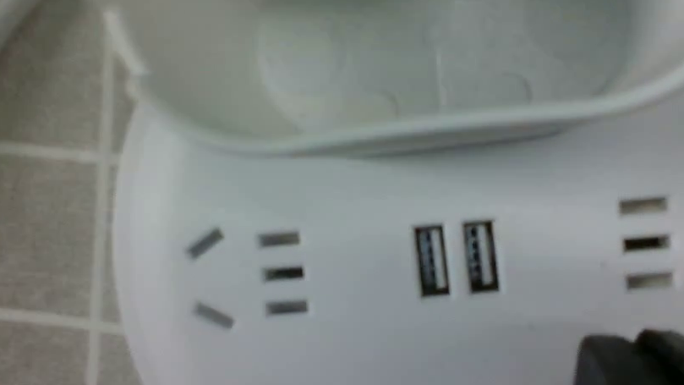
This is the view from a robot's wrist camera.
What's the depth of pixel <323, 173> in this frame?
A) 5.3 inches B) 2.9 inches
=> A) 5.3 inches
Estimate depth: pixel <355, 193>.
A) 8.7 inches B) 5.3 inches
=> B) 5.3 inches
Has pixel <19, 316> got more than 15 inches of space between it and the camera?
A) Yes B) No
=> B) No
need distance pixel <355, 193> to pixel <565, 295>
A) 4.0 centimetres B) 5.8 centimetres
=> A) 4.0 centimetres
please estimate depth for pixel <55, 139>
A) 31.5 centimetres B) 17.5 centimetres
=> B) 17.5 centimetres
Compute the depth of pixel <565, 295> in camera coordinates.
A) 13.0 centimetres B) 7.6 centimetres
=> A) 13.0 centimetres
